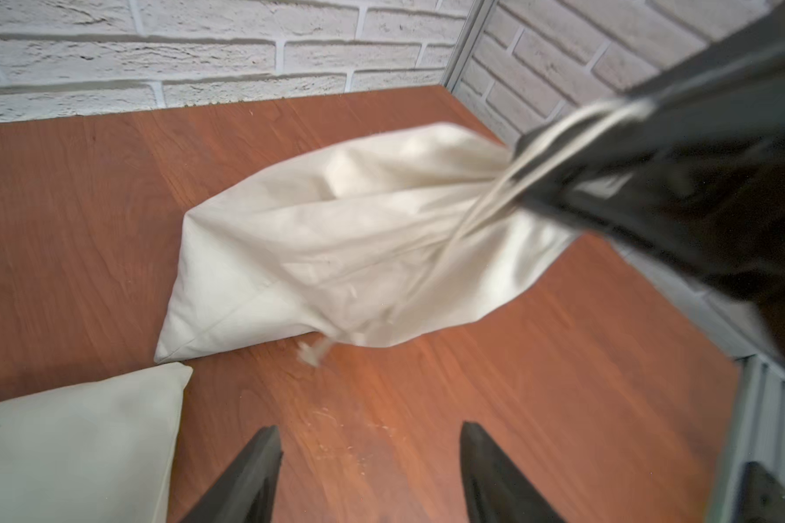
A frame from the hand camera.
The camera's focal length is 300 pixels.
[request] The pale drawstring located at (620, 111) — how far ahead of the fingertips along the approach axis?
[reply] 3.4 cm
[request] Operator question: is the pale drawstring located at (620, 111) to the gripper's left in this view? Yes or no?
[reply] no
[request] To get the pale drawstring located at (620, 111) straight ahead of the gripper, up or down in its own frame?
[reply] up
